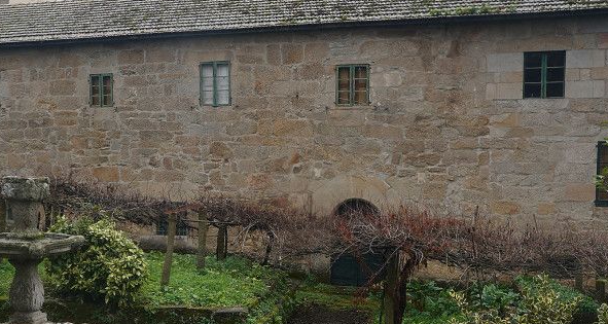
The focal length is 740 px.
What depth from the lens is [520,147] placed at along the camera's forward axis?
14.8 metres

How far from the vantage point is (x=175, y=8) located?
17.1 m

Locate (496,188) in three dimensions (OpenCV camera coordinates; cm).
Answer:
(365, 53, 1485)

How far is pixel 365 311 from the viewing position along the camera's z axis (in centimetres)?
1348

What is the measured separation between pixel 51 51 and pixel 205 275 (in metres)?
7.83

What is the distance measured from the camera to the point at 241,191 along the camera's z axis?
627 inches

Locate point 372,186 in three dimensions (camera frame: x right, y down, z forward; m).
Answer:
(1.36, 0.51, 15.33)

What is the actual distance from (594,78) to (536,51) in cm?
112

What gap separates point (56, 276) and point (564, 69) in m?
10.1

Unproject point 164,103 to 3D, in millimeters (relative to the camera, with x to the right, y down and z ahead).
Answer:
(-3153, -1321, 16395)

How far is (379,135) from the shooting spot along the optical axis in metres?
15.3

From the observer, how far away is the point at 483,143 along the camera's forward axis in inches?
588

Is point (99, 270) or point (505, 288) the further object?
point (505, 288)

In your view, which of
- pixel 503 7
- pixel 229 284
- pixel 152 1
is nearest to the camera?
pixel 229 284

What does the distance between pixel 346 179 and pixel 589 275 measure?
5184 millimetres

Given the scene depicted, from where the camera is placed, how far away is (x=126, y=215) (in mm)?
15189

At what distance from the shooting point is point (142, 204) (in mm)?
15409

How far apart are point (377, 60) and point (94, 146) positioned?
672 centimetres

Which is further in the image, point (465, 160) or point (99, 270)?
point (465, 160)

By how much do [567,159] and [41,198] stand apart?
34.8ft

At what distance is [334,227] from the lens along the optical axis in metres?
13.7

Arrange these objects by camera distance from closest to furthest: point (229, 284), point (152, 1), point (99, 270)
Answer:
point (99, 270), point (229, 284), point (152, 1)

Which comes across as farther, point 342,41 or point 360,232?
point 342,41
